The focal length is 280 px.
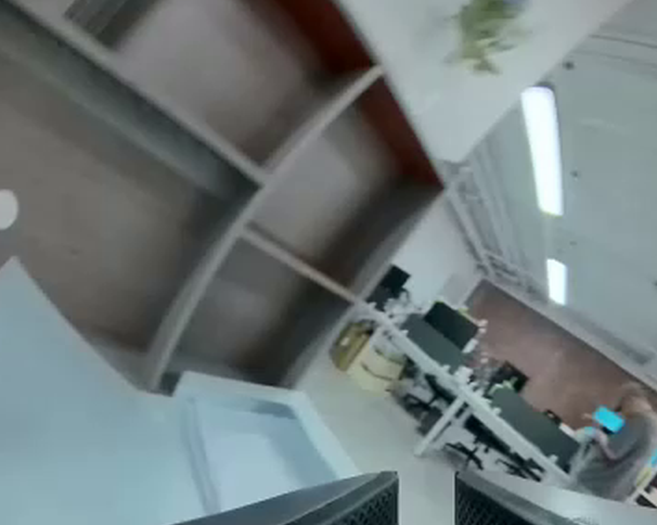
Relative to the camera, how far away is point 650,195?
131.5cm

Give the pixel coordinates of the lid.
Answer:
(25, 457)

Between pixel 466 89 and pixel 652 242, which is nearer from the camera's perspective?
pixel 466 89

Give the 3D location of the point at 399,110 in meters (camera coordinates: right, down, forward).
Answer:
(0.105, -0.262, 0.464)

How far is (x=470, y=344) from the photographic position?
89.51 inches

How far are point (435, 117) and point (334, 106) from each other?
1.097 ft

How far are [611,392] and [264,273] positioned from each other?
198.72 inches

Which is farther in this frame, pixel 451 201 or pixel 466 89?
pixel 451 201

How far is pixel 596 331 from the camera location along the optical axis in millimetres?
3005

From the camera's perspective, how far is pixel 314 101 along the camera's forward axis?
456 mm

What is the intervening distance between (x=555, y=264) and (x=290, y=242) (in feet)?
12.754

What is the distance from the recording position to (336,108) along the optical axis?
377 mm

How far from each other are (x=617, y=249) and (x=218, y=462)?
349.3 centimetres

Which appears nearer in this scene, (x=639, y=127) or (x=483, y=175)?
(x=639, y=127)

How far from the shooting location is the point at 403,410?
2.830 m

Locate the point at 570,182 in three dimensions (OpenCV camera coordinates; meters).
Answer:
(2.105, -0.887, 2.012)

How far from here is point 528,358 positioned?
11.883 feet

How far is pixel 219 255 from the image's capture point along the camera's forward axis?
0.378 metres
